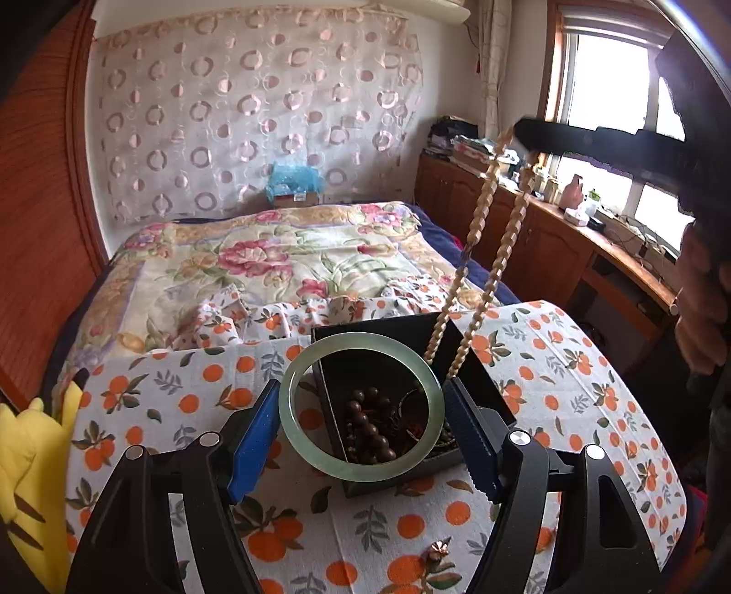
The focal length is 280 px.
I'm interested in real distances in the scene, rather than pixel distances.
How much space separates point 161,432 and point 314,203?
169.8 cm

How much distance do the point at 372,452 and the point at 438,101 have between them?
7.686ft

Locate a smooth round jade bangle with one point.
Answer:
[361,473]

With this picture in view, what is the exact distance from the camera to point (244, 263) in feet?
2.946

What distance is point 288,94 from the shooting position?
1359 mm

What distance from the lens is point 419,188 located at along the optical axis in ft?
6.800

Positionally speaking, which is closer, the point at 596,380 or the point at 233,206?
the point at 596,380

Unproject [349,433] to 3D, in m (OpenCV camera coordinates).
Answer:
(-0.012, 0.096, 0.205)

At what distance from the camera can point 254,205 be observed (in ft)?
5.802

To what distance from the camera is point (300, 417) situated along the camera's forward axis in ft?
0.725

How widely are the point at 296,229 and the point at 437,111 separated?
1593 millimetres

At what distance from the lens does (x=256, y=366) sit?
0.834 ft

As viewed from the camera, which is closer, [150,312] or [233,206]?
[150,312]

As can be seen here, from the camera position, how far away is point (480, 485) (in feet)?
0.225

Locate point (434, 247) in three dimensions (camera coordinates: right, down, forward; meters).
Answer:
(0.294, -0.270, 1.149)

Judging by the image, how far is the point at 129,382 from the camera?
20.7 centimetres

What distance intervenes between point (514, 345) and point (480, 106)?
2147 millimetres

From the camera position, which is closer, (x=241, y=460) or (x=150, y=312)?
(x=241, y=460)

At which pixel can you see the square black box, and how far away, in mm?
(474,366), 219 mm
